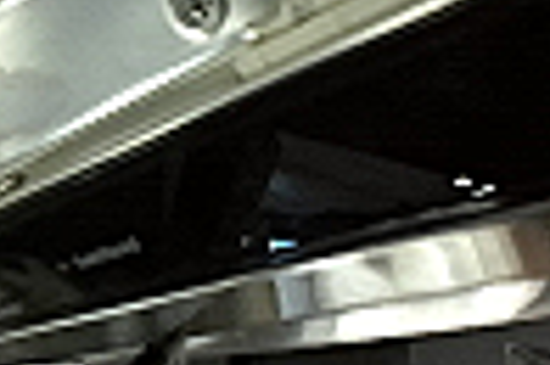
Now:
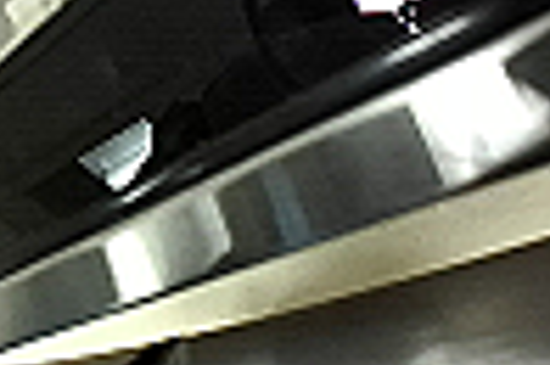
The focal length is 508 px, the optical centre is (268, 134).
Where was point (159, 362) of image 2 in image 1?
on the gripper
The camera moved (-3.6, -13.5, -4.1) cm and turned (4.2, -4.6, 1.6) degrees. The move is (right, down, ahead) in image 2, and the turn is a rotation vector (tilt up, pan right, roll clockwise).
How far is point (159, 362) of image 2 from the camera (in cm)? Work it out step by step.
In image 1: it moves with the camera, so can't triangulate
Estimated depth ≈ 9.9 cm
